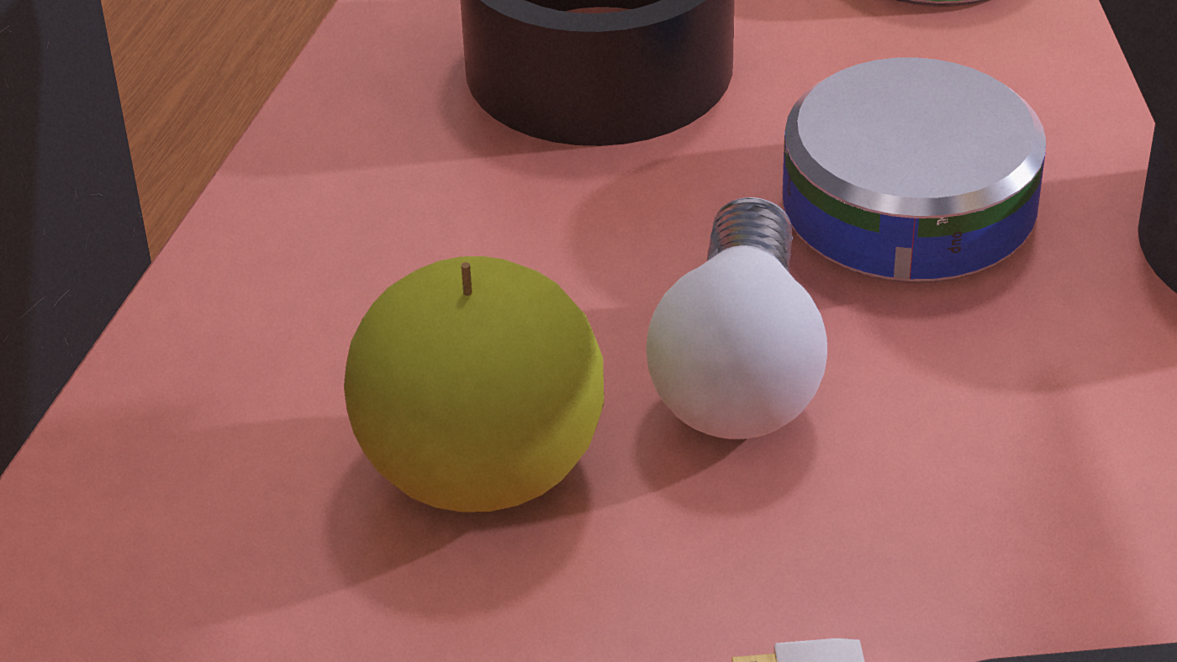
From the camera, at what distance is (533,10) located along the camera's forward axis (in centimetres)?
80.3

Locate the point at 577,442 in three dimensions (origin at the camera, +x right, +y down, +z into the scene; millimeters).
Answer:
(-3, 31, 666)

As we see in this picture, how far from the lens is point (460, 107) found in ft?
2.77

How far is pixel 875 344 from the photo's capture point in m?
0.74

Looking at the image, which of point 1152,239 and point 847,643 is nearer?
point 847,643

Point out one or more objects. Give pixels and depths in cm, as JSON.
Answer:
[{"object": "bulb", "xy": [739, 330], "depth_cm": 67.6}]

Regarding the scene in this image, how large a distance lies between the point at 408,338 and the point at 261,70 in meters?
1.78

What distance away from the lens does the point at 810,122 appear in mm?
773

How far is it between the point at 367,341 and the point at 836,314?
0.552 feet

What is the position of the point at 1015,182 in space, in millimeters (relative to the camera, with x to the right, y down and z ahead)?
(136, -47, 749)

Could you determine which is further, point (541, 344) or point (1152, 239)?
point (1152, 239)

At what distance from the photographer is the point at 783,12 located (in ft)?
2.90

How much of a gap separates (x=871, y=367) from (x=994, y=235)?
0.205 ft

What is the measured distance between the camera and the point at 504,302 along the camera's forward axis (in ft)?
2.16

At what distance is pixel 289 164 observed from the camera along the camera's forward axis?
821 mm

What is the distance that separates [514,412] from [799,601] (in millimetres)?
97

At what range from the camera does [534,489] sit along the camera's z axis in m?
0.67

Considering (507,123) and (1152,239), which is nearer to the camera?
(1152,239)
